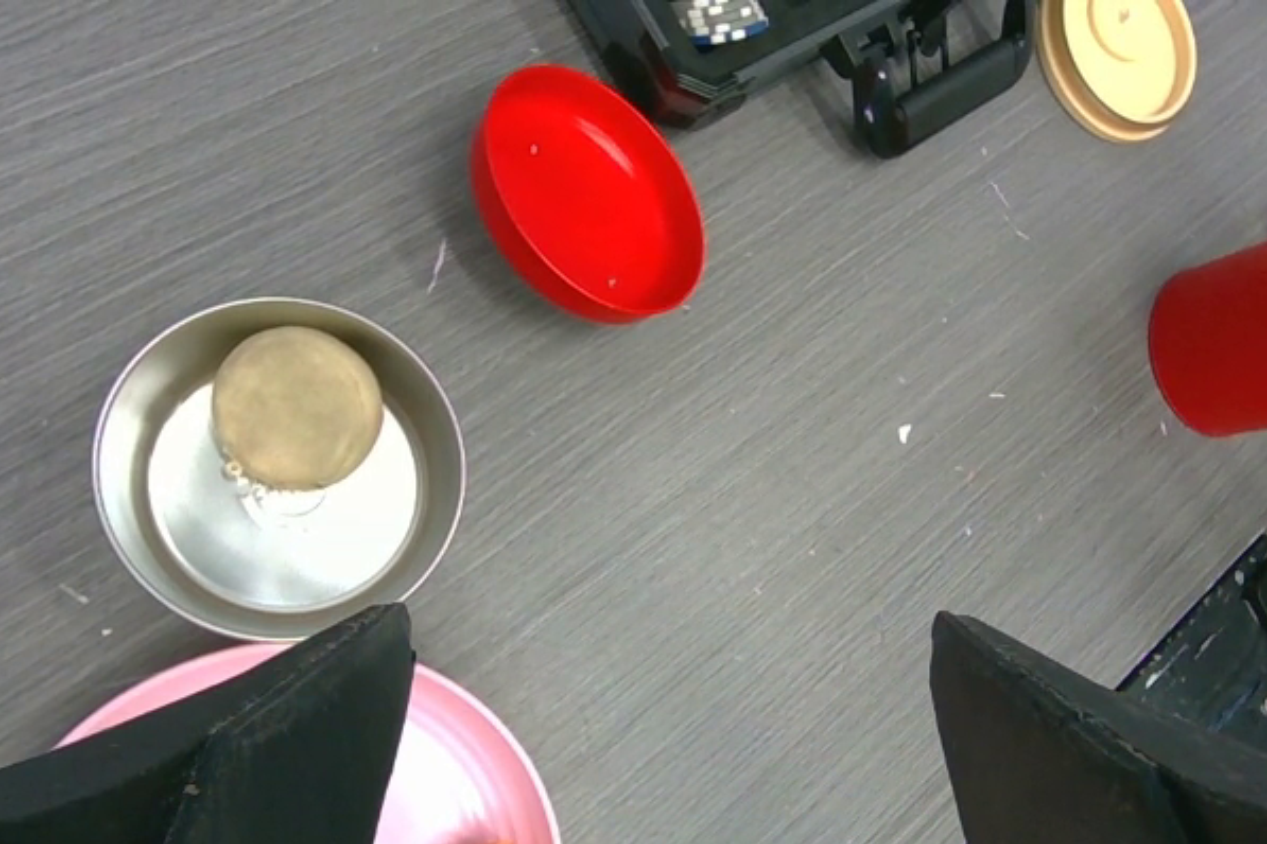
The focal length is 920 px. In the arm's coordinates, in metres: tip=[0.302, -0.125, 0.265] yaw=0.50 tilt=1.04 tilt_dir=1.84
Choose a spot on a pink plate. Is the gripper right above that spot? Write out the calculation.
Pink plate: pixel (467, 800)
Spot straight below the gripper: (459, 627)
Offset right in the picture ≈ 0.005 m
Offset up in the picture ≈ -0.069 m
Picture right, in the arm's axes = (cos(yaw), sin(yaw)) = (cos(0.50), sin(0.50)) = (0.878, 0.479)
Picture up, in the arm's axes = (-sin(yaw), cos(yaw)) = (-0.479, 0.878)
Move = offset right × picture right + offset up × picture up = 0.005 × (0.878, 0.479) + (-0.069) × (-0.479, 0.878) = (0.037, -0.058) m
Target = tip + move = (0.302, -0.125) + (0.037, -0.058) = (0.339, -0.183) m
Distance to move = √(0.037² + (-0.058)²) = 0.069 m
Lined up (within 0.02 m)? 0.069 ≥ 0.02, so no
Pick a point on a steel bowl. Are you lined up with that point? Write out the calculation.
Steel bowl: pixel (262, 567)
Spot straight below the gripper: (459, 627)
Offset right in the picture ≈ -0.076 m
Offset up in the picture ≈ 0.022 m
Picture right, in the arm's axes = (cos(yaw), sin(yaw)) = (cos(0.50), sin(0.50)) = (0.878, 0.479)
Picture up, in the arm's axes = (-sin(yaw), cos(yaw)) = (-0.479, 0.878)
Move = offset right × picture right + offset up × picture up = -0.076 × (0.878, 0.479) + 0.022 × (-0.479, 0.878) = (-0.077, -0.017) m
Target = tip + move = (0.302, -0.125) + (-0.077, -0.017) = (0.225, -0.142) m
Distance to move = √((-0.077)² + (-0.017)²) = 0.079 m
Lined up (within 0.02 m)? 0.079 ≥ 0.02, so no
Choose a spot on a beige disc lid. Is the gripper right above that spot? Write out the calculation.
Beige disc lid: pixel (298, 397)
Spot straight below the gripper: (459, 627)
Offset right in the picture ≈ -0.065 m
Offset up in the picture ≈ 0.080 m
Picture right, in the arm's axes = (cos(yaw), sin(yaw)) = (cos(0.50), sin(0.50)) = (0.878, 0.479)
Picture up, in the arm's axes = (-sin(yaw), cos(yaw)) = (-0.479, 0.878)
Move = offset right × picture right + offset up × picture up = -0.065 × (0.878, 0.479) + 0.080 × (-0.479, 0.878) = (-0.095, 0.039) m
Target = tip + move = (0.302, -0.125) + (-0.095, 0.039) = (0.207, -0.086) m
Distance to move = √((-0.095)² + 0.039²) = 0.103 m
Lined up (within 0.02 m)? 0.103 ≥ 0.02, so no
